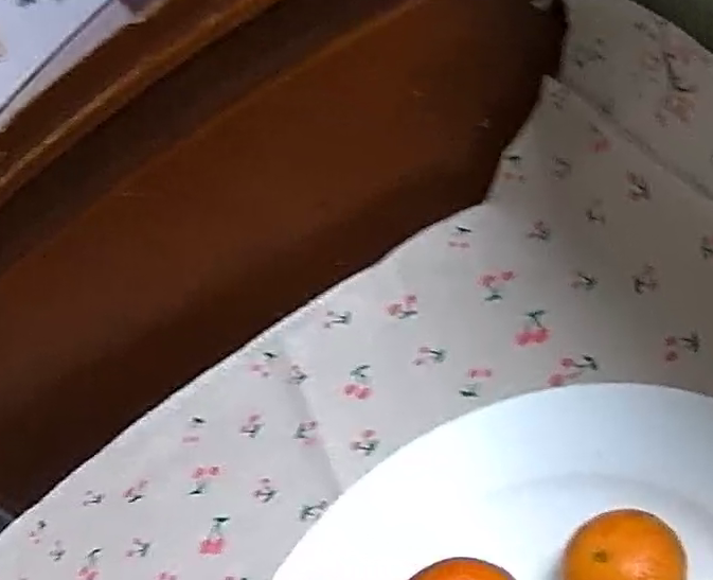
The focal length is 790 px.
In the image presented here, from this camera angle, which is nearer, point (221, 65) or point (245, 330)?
point (221, 65)

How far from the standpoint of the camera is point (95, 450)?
0.460m

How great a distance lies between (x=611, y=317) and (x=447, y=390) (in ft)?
0.227

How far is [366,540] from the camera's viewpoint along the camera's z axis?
0.255 metres

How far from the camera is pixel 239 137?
36.1 cm

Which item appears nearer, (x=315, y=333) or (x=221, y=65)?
(x=221, y=65)

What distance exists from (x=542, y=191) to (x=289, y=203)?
4.77 inches

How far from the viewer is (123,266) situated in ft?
1.288

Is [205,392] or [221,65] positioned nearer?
[221,65]

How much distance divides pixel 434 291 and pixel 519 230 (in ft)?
0.152

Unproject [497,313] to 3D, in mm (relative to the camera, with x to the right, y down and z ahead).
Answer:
(57, 9, 319)

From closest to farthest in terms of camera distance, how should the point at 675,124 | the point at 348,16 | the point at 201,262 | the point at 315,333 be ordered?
the point at 675,124, the point at 348,16, the point at 315,333, the point at 201,262

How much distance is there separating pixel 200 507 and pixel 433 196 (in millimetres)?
183

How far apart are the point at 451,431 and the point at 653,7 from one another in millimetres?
176

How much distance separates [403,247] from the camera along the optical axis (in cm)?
36.7

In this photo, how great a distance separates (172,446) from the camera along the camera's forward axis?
373mm

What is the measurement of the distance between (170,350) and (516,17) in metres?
0.247

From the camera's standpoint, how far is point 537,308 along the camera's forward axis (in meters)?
0.310

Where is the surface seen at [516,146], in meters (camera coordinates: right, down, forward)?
(0.070, -0.066, 0.347)

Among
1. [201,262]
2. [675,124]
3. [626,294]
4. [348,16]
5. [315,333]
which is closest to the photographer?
[675,124]

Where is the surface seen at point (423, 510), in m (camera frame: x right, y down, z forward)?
(0.022, 0.073, 0.253)

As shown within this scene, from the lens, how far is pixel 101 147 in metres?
0.354

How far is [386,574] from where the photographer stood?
0.245 m
